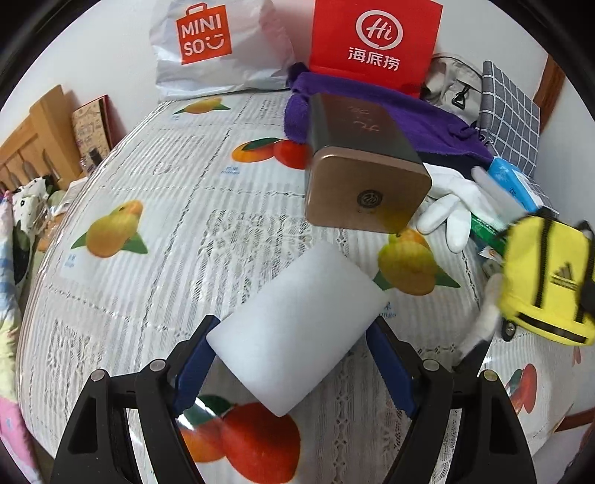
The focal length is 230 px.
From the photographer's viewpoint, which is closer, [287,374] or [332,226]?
[287,374]

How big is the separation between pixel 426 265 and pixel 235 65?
0.37 metres

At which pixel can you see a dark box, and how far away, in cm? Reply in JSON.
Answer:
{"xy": [364, 164], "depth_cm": 12.0}

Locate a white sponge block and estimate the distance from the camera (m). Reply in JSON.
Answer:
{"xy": [298, 328], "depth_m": 0.094}

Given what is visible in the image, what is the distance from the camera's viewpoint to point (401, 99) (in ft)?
1.04

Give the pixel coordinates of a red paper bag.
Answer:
[376, 41]

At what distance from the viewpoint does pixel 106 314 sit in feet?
0.37

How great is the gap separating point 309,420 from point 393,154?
6.42 inches

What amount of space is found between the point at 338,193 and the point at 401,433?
15.6 centimetres

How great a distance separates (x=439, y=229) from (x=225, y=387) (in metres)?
0.21

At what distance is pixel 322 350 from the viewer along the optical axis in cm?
9.0

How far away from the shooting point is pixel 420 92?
1.021 feet

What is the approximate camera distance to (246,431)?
0.09 m

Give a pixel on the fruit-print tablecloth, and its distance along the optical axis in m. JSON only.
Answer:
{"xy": [149, 209], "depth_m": 0.164}

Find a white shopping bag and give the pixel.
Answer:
(216, 45)

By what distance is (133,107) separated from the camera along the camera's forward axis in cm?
40.9

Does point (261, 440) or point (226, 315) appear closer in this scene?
point (261, 440)

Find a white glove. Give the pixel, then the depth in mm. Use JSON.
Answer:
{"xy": [454, 209], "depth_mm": 172}

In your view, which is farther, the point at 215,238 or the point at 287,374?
the point at 215,238

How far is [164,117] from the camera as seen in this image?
0.26 metres

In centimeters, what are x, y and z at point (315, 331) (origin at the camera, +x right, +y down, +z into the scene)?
(1.0, 3.1, 9.3)

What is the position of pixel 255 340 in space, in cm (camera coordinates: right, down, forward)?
(-1.6, 3.4, 9.0)

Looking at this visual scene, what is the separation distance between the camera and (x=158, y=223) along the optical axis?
0.16m
